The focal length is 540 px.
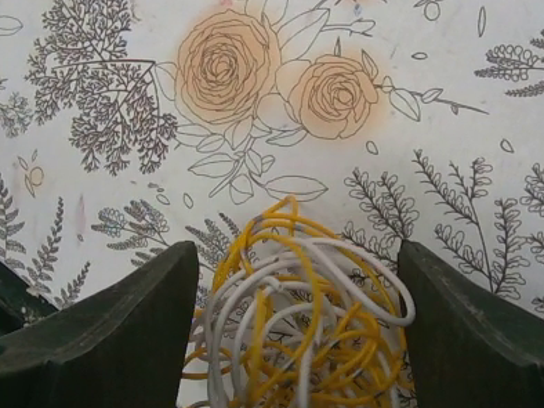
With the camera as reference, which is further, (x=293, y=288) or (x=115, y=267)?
(x=115, y=267)

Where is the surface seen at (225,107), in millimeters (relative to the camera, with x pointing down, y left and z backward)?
(-32, 15, -181)

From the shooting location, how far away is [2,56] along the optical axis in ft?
0.75

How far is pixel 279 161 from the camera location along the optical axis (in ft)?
0.56

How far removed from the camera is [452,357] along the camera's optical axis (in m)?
0.10

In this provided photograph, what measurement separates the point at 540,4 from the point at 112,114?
0.15m

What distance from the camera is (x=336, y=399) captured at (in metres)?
0.13

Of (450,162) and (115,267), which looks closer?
(450,162)

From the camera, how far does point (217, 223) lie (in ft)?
0.59

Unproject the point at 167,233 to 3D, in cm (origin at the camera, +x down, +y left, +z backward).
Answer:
(1.0, 3.6, -18.9)

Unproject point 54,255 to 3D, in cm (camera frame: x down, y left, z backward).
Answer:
(1.9, 8.3, -21.1)

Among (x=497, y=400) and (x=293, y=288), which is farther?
(x=293, y=288)

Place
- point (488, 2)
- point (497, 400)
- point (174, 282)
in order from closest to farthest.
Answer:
point (497, 400) < point (174, 282) < point (488, 2)

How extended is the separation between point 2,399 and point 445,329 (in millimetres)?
75

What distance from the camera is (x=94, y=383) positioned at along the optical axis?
0.263 feet

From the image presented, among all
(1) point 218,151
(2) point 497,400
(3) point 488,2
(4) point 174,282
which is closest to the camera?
(2) point 497,400

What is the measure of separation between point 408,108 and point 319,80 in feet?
0.10

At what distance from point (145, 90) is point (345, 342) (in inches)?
4.51

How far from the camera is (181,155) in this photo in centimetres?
18.8

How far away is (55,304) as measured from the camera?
0.21m

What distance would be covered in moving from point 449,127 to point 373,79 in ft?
0.09

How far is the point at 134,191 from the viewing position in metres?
0.20

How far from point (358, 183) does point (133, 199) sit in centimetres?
8.3
